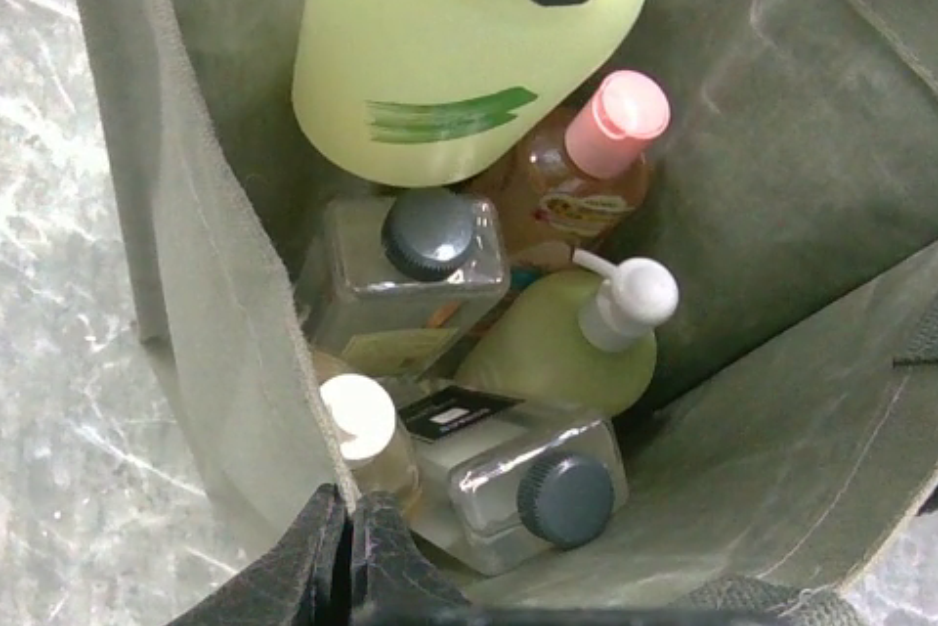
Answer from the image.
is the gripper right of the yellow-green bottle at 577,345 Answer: no
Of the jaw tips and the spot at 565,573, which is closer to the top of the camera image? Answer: The jaw tips are nearer the top of the camera image than the spot at 565,573.
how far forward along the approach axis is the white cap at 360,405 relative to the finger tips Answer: Close to 8.6 centimetres.
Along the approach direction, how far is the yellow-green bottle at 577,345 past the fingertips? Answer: The yellow-green bottle at 577,345 is 16.3 centimetres ahead.
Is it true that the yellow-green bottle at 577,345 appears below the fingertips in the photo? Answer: No.
